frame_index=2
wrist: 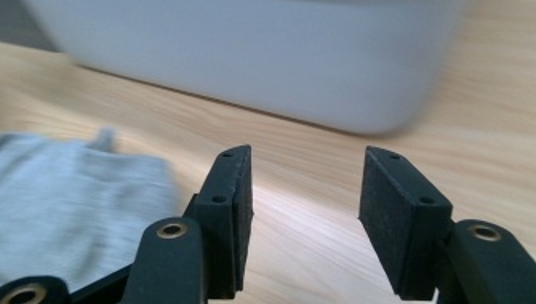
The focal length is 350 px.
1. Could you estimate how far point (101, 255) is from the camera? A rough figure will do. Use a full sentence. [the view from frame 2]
Looking through the camera, point (101, 255) is about 15 centimetres away.
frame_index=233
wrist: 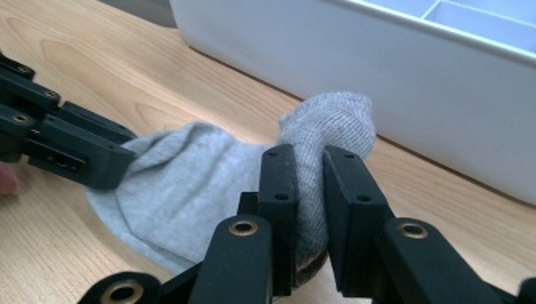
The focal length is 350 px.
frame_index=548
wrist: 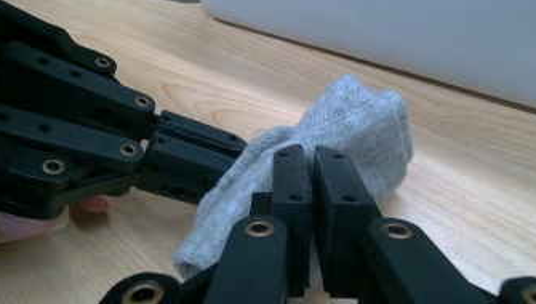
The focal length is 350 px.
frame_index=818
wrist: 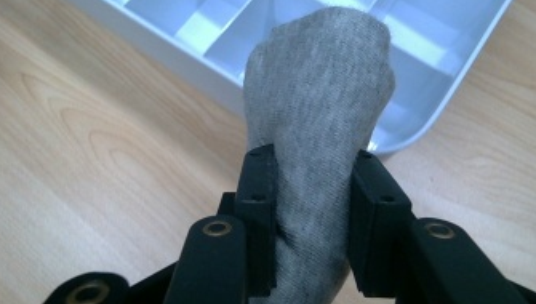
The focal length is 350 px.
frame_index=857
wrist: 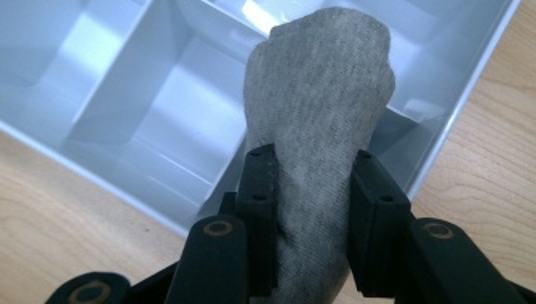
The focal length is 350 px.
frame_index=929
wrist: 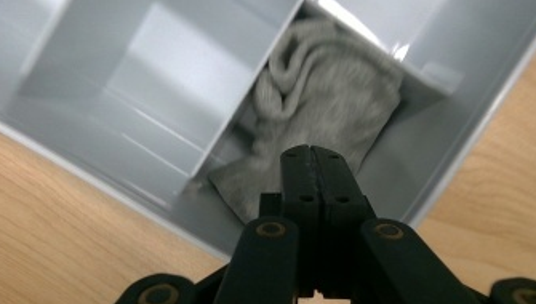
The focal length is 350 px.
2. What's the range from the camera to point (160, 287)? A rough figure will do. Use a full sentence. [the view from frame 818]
The distance from the camera to point (160, 287) is 7 centimetres.
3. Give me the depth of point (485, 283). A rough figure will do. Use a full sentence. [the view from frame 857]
Seen from the camera, point (485, 283) lies at a depth of 5 centimetres.
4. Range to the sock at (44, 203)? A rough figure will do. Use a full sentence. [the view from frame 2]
From where the picture was taken, the sock at (44, 203) is about 18 centimetres away.
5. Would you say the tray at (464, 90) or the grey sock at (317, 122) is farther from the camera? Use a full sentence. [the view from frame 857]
Between the tray at (464, 90) and the grey sock at (317, 122), the more distant from the lens is the tray.
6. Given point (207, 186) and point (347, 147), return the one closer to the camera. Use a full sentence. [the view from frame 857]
Comparing point (207, 186) with point (347, 147), the nearer to the camera is point (347, 147).
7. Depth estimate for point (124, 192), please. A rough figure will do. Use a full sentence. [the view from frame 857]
Point (124, 192) lies at roughly 12 centimetres from the camera.
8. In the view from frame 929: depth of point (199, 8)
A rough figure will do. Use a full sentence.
The distance between the lens and point (199, 8) is 17 centimetres.
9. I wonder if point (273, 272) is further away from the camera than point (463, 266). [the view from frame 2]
yes
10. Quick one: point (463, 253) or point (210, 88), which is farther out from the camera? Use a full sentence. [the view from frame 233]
Of point (210, 88) and point (463, 253), the one with the larger depth is point (210, 88).
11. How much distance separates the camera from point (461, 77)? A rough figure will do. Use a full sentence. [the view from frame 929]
Along the camera's viewing axis, point (461, 77) is 12 centimetres out.
